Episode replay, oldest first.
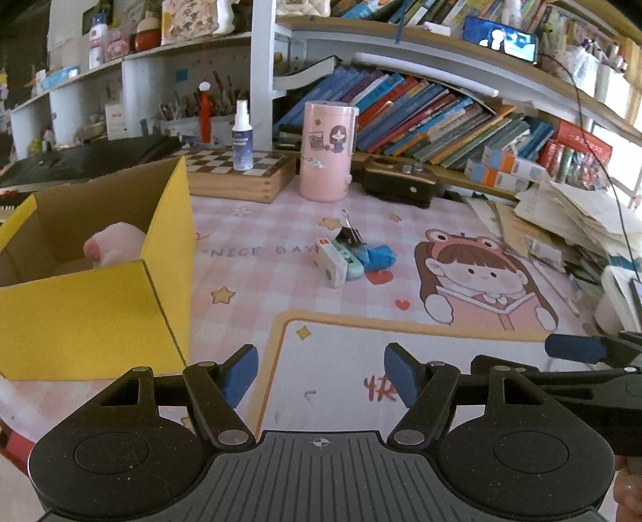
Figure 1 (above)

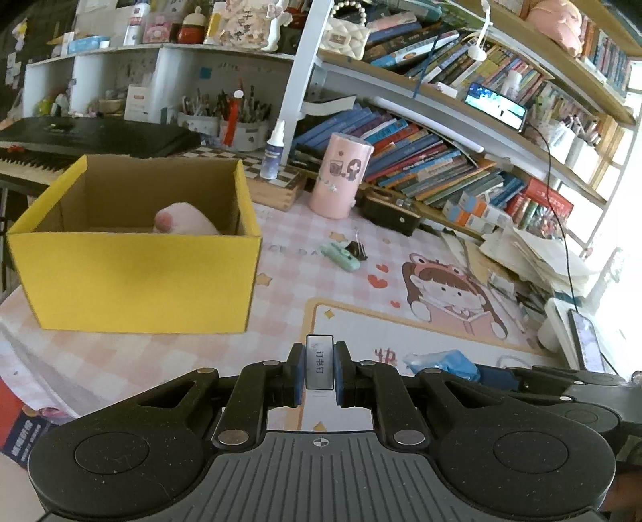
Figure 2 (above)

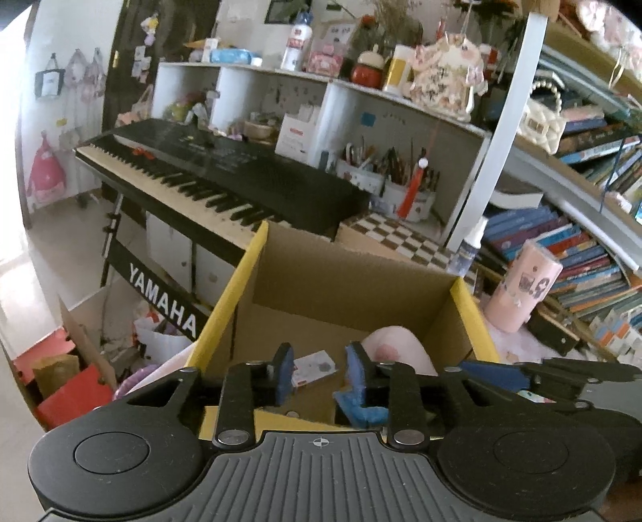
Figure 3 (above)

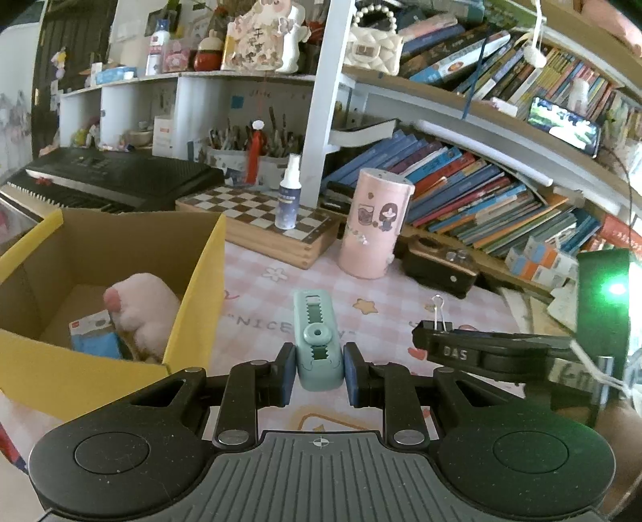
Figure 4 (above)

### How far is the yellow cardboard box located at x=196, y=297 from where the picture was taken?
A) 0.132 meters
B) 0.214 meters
B

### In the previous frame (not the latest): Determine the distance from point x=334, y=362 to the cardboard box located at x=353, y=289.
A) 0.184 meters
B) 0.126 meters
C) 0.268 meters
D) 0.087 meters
D

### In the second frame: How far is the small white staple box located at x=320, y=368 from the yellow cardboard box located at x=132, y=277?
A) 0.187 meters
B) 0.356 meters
A

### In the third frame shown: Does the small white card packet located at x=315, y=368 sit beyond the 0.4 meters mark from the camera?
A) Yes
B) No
B

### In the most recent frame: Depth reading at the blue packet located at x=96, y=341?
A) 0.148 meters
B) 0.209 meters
B

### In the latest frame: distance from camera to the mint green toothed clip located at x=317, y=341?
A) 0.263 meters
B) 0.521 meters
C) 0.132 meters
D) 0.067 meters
C

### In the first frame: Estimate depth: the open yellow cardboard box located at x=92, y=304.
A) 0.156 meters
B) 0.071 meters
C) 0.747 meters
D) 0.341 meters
A

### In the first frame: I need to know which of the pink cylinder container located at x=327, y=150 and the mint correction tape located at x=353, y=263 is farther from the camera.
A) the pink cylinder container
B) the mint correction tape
A

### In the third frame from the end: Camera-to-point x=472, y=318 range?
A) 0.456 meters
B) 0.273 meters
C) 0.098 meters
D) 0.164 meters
A

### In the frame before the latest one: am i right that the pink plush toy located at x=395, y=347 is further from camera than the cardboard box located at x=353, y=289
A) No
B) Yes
A

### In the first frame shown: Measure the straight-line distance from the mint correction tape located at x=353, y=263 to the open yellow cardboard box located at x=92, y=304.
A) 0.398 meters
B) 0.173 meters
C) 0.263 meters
C

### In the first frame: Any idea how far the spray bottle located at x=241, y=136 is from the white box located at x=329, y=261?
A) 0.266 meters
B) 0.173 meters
A

